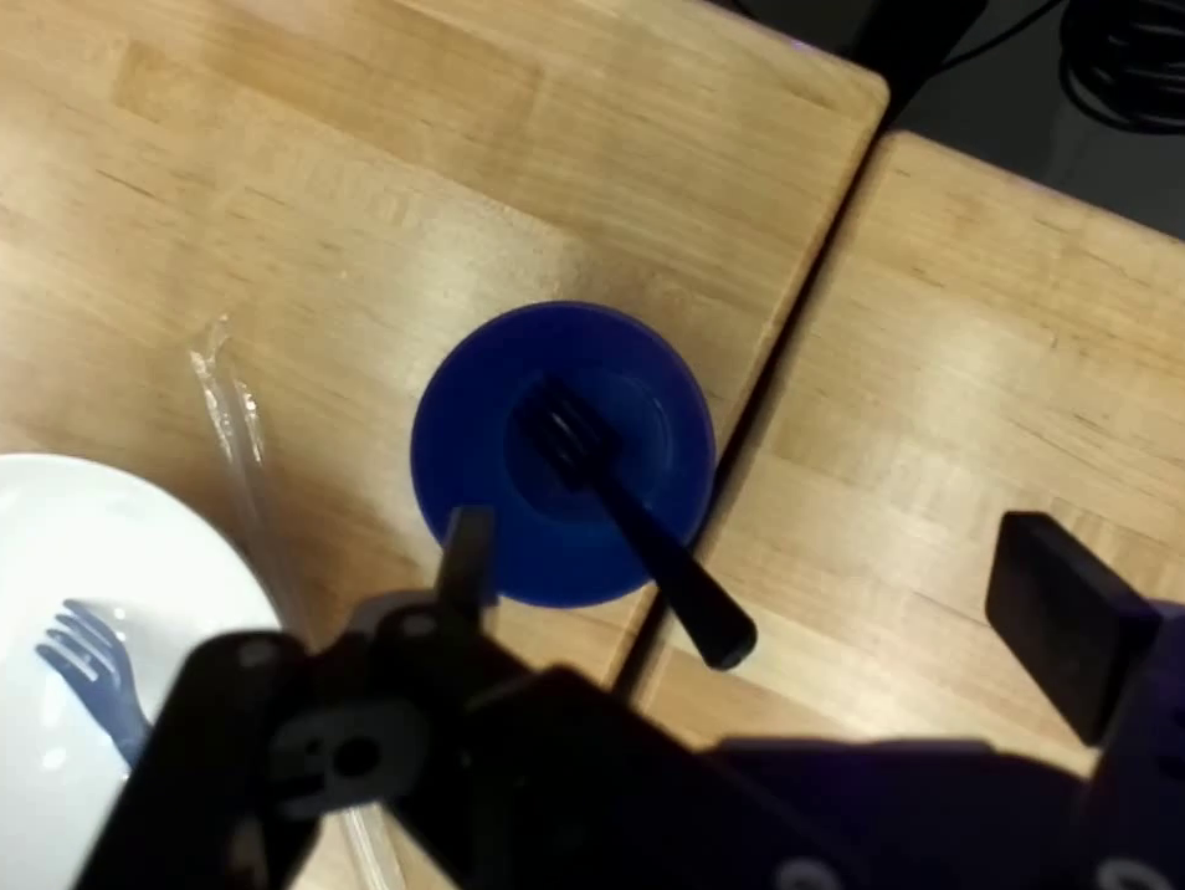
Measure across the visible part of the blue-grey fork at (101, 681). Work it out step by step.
True size ≈ 2.4 cm
Edge pixels: (80, 700), (129, 659)
Apparent size = √((129 - 80)² + (700 - 659)²) = 64 px
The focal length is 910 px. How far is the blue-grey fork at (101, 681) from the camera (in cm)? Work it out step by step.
Distance from the camera = focal length · true size / apparent size = 910 · 2.4 / 64 = 34.1 cm
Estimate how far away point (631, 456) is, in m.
0.305
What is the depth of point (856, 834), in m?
0.084
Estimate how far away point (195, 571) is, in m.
0.319
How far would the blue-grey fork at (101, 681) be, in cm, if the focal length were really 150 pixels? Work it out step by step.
Distance from the camera = focal length · true size / apparent size = 150 · 2.4 / 64 = 5.6 cm
